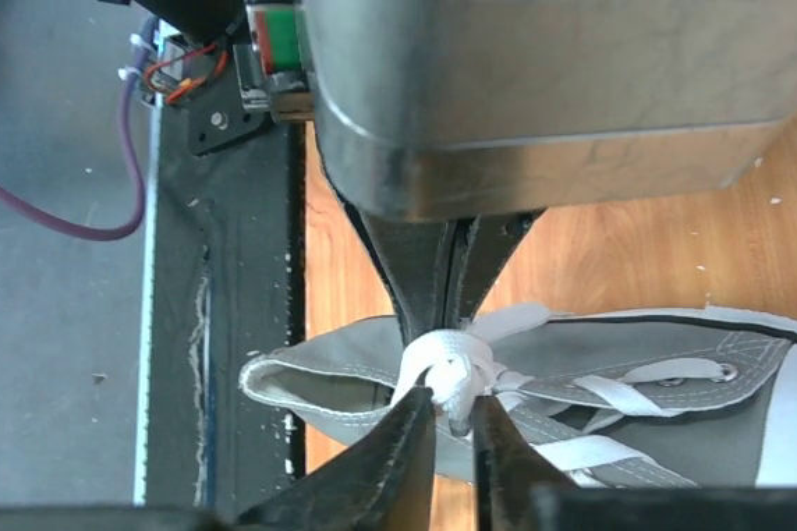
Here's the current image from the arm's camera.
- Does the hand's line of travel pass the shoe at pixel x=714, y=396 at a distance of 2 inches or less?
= no
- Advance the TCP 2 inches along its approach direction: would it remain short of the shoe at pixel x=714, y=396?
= no
